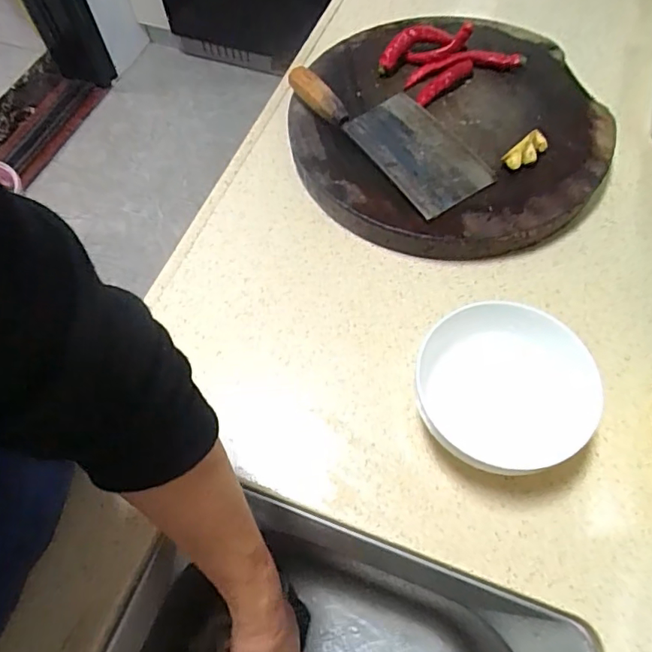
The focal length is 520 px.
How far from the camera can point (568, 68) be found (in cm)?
66.3

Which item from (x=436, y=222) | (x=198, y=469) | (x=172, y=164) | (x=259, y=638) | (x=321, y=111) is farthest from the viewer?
(x=172, y=164)

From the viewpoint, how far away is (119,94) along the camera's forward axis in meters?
2.150

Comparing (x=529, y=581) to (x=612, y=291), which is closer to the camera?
(x=529, y=581)

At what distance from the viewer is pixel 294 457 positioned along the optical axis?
483 millimetres

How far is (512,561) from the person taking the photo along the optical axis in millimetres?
435

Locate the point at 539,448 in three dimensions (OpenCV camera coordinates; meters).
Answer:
(0.166, 0.095, 0.406)

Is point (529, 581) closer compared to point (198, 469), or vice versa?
point (198, 469)

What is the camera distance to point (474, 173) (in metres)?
0.578

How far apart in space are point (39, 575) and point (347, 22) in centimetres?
86.2

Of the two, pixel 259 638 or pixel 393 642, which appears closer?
pixel 259 638

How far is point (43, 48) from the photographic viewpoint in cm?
206.2

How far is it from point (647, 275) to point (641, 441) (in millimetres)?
187

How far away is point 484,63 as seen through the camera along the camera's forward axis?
25.64 inches

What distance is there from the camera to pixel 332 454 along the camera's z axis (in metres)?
0.481

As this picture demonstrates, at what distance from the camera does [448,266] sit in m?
0.576

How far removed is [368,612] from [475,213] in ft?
1.512

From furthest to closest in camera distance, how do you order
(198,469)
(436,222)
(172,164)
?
(172,164) → (436,222) → (198,469)

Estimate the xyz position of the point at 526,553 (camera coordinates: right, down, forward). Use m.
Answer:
(0.167, 0.191, 0.437)

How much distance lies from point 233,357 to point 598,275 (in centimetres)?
40.1

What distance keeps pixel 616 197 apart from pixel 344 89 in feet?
1.155

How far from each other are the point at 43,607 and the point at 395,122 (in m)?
0.593

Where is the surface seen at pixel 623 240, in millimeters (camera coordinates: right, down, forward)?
(332, -95, 584)
